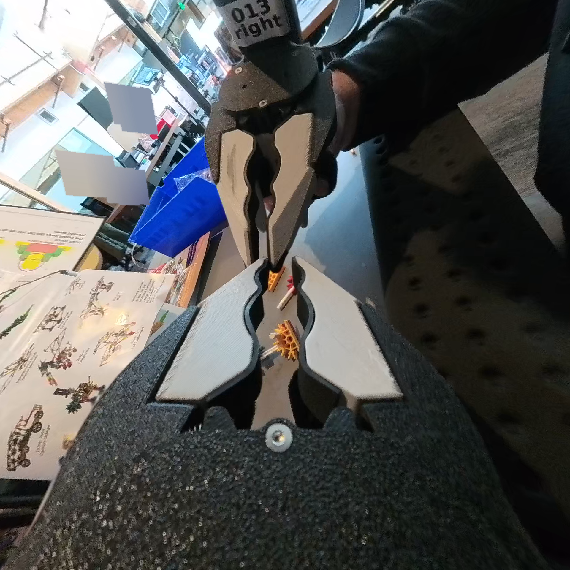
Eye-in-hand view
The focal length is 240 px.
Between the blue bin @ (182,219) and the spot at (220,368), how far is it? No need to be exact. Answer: 51 centimeters
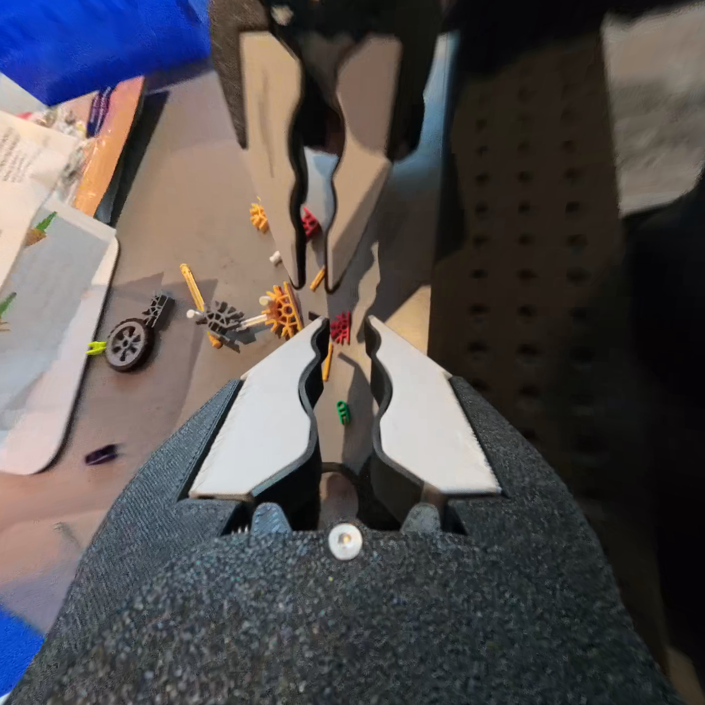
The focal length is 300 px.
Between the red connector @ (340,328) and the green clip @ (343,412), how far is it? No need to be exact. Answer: 6 centimeters
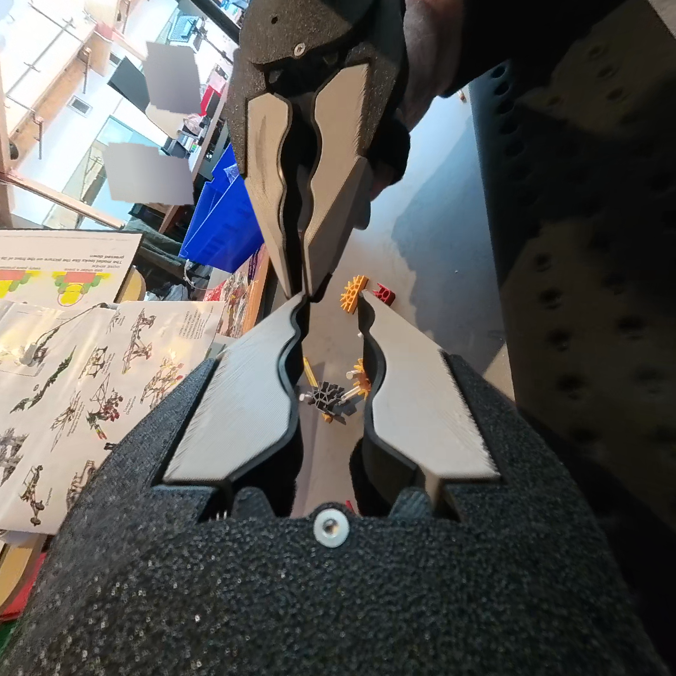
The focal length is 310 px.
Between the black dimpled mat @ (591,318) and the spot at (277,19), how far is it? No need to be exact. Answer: 20 centimeters
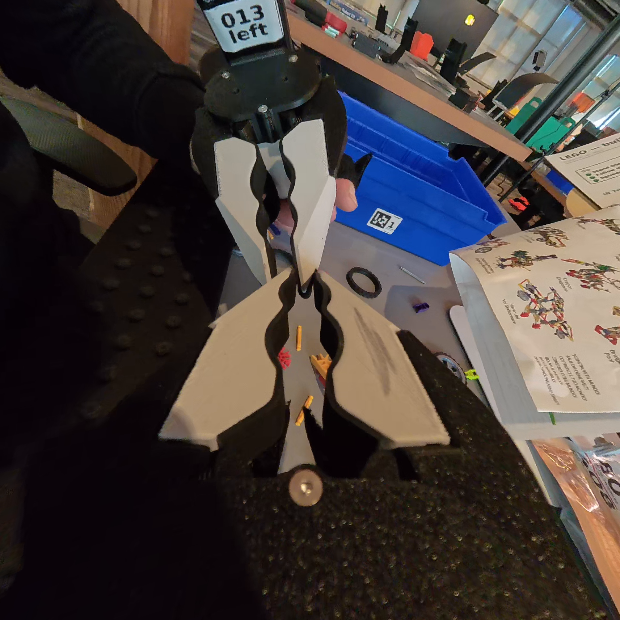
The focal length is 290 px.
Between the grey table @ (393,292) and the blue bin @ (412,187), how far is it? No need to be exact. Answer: 13 centimeters
